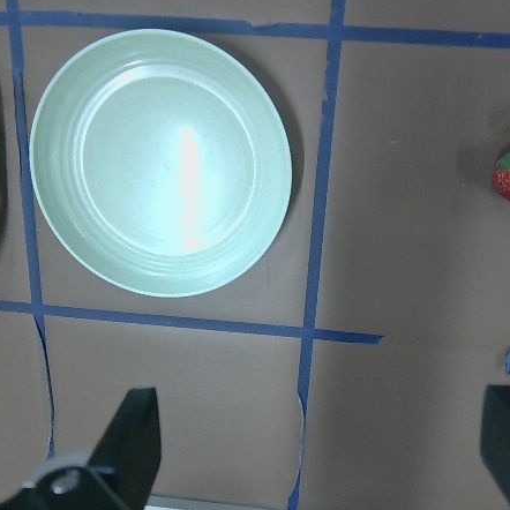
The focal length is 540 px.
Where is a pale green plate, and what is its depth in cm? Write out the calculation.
Pixel: (162, 162)
Opposite edges: (160, 30), (160, 295)
Size in pixels = 295 - 30 = 265 px
Actual size: about 19.7 cm
Depth = focal length * actual size / size in pixels = 540 * 19.7 / 265 = 40.1 cm
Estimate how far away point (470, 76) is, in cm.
38.4
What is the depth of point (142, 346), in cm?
47.8
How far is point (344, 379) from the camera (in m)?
0.471
